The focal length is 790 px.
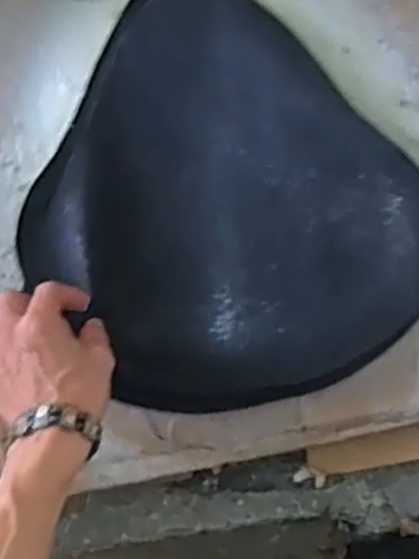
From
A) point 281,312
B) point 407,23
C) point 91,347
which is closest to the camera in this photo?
point 91,347

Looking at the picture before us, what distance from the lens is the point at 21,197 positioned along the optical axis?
0.686 metres

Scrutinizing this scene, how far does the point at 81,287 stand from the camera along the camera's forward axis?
0.634 metres

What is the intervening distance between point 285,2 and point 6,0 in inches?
9.93

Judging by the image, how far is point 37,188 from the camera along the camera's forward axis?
68.1cm

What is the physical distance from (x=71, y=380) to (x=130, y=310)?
0.128 meters

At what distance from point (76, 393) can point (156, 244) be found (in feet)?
0.560

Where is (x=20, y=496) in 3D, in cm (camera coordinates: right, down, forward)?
(-11.5, 13.2, 47.0)

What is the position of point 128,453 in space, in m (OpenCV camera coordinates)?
(-0.068, 0.147, 0.656)

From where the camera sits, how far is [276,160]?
0.668 meters

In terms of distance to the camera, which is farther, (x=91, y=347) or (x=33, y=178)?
(x=33, y=178)

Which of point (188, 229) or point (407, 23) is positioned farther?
point (407, 23)

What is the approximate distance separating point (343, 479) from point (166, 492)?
0.516 ft

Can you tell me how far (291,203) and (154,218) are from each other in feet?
0.379

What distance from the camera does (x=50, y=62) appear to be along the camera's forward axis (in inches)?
28.28

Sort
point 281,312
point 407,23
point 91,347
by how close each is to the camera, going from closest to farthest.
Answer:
point 91,347
point 281,312
point 407,23

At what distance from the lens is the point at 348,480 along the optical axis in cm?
68.4

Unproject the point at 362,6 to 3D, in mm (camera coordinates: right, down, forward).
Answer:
(139, -246, 733)

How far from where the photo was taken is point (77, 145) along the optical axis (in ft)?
2.220

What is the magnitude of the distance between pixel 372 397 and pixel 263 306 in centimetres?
12.1

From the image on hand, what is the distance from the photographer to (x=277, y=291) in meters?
0.656

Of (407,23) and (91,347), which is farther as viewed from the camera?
(407,23)

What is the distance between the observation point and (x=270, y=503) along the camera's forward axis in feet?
2.253
